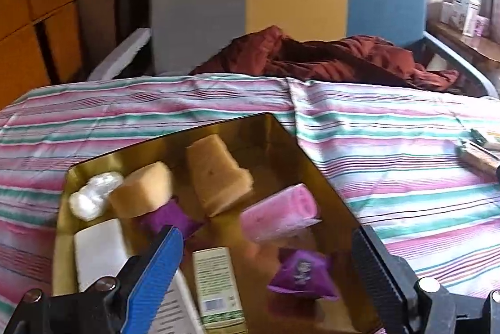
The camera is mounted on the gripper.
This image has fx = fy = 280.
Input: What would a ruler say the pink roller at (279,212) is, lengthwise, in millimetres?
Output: 72 mm
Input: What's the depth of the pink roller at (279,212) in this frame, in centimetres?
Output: 23.2 cm
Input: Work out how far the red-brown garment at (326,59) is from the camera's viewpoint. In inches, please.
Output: 25.3 in
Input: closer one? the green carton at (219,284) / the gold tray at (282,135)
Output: The green carton
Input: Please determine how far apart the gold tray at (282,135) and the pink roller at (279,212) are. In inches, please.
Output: 4.9 in
